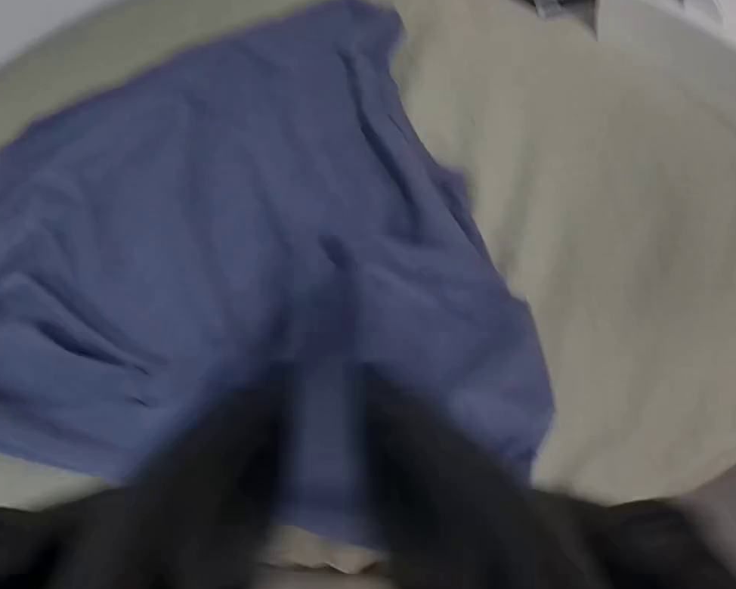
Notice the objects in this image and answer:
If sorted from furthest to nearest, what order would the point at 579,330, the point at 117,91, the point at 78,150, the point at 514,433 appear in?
the point at 117,91
the point at 78,150
the point at 579,330
the point at 514,433

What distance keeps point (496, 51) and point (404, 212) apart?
0.677 ft

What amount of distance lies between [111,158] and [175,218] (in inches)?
5.71

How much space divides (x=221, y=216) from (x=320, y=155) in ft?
0.272

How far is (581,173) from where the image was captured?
25.1 centimetres

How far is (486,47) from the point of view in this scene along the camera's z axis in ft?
1.110

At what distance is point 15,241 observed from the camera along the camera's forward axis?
0.315 m

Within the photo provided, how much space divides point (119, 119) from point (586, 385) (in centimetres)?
47.6

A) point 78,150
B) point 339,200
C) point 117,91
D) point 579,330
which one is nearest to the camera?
point 579,330

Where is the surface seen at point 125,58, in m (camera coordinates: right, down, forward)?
(-0.380, -0.353, 0.523)

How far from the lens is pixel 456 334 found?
8.16 inches

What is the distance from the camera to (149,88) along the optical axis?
40.3 centimetres

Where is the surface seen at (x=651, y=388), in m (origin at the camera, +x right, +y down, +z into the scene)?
(0.138, 0.053, 0.183)

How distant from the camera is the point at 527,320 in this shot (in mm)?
210

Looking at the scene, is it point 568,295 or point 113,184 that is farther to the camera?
point 113,184

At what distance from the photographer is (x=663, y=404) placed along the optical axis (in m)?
0.178

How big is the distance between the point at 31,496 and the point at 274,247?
239 millimetres

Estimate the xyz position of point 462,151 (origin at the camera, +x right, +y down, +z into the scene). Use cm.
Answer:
(6.7, -9.6, 28.2)

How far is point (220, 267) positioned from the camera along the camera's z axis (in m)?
0.260

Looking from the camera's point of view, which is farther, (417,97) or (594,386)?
(417,97)

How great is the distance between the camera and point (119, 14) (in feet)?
2.310

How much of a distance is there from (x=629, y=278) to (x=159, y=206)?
0.317m

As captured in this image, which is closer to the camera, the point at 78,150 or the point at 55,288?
the point at 55,288
